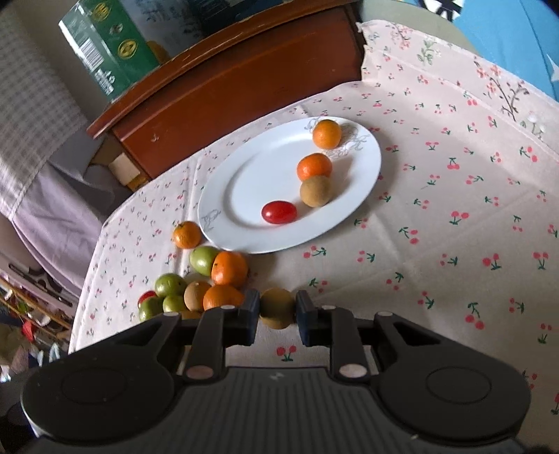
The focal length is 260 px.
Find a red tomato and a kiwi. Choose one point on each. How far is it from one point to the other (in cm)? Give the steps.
Red tomato: at (280, 212), depth ~ 22.0 cm
Kiwi: at (315, 191), depth ~ 21.1 cm
Difference in the image plane ~ 3.3 cm
Depth difference = 22.0 - 21.1 = 0.9 cm
Straight-line distance = sqrt(difference in the image plane**2 + depth difference**2) = sqrt(3.3**2 + 0.9**2) = 3.4 cm
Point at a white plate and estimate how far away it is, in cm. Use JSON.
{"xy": [259, 174], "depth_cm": 29.8}
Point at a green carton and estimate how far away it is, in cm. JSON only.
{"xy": [107, 65], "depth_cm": 27.1}
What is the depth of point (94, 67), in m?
0.267
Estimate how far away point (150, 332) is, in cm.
7.7
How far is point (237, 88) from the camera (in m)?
0.354
